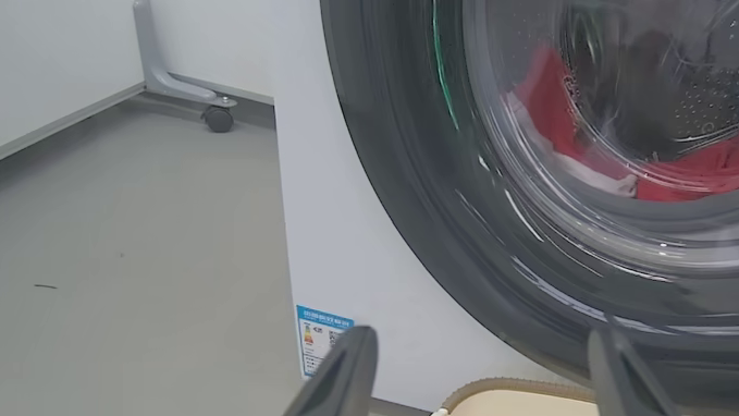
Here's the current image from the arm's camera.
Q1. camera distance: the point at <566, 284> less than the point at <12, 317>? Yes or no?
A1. Yes.

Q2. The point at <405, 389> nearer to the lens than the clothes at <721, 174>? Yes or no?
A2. No.

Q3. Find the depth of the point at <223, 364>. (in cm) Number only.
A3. 62.5

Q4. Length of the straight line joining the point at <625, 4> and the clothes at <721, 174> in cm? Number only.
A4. 14.1

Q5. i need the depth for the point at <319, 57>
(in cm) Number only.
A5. 37.4

